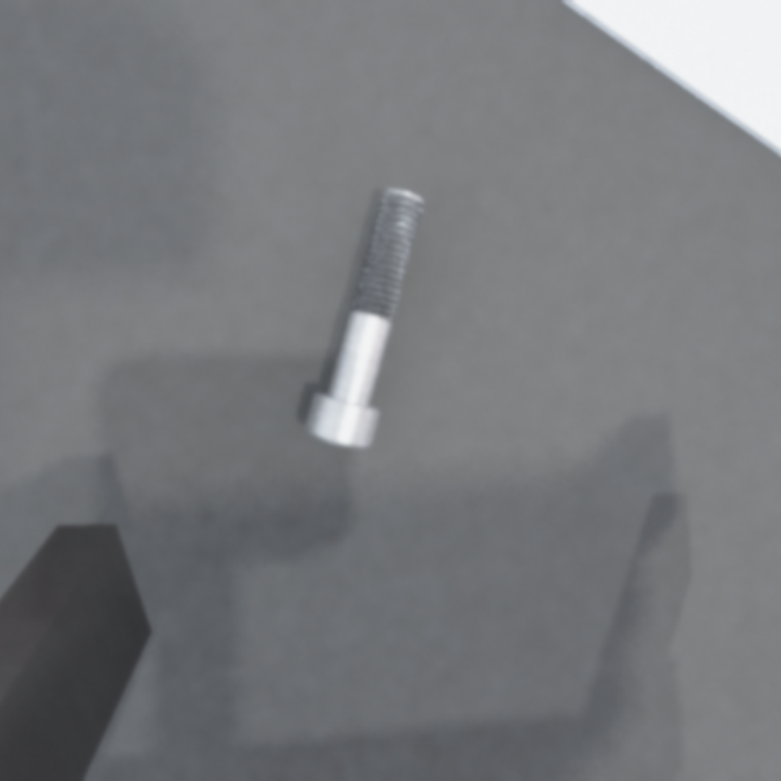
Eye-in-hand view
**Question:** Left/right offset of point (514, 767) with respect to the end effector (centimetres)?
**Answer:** Right by 1.1 centimetres.

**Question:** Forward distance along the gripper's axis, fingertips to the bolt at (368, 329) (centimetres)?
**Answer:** 3.2 centimetres.

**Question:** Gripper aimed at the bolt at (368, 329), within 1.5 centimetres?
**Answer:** No.

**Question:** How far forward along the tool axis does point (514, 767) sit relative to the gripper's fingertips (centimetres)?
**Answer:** 0.7 centimetres.

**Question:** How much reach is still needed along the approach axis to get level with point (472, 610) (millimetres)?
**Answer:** 21 millimetres.

